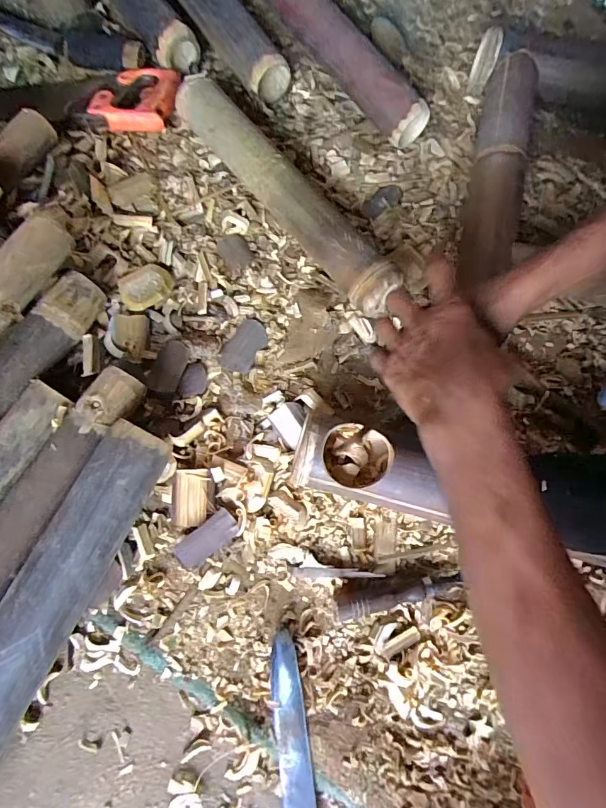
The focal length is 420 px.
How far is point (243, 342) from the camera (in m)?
0.531
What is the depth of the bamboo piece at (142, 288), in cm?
54.1
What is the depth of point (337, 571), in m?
0.456
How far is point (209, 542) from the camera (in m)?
0.458
